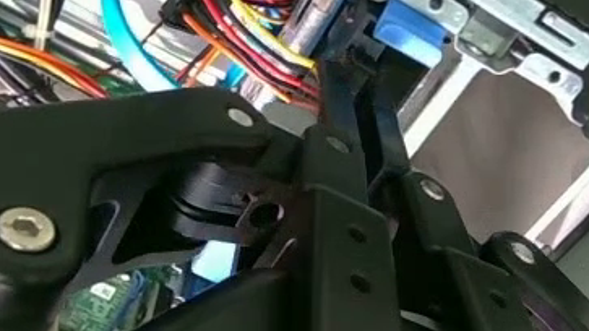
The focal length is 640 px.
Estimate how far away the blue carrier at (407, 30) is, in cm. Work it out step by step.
True size ~ 1.6 cm
Opposite edges: (379, 15), (441, 49)
Apparent size = sqrt((441 - 379)**2 + (49 - 15)**2) = 71 px
Distance = focal length * true size / apparent size = 640 * 1.6 / 71 = 14.4 cm
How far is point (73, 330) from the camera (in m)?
0.406
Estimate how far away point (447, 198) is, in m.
0.128
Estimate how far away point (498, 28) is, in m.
0.155
